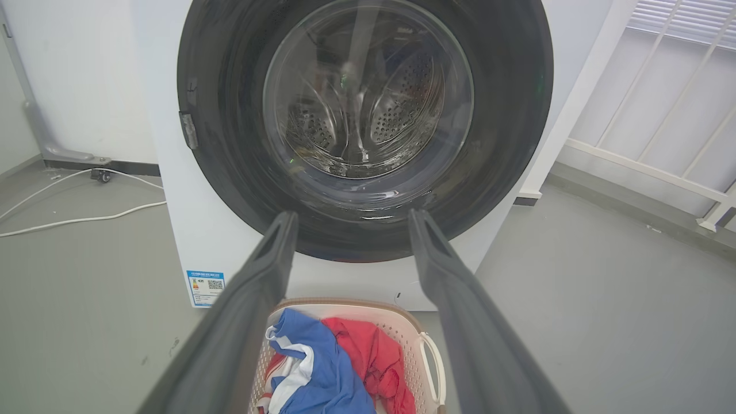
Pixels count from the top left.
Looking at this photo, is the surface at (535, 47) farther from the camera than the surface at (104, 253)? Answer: no
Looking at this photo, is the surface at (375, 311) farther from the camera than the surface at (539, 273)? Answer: no
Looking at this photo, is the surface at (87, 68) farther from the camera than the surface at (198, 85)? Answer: yes
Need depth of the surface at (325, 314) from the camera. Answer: 53.3 centimetres
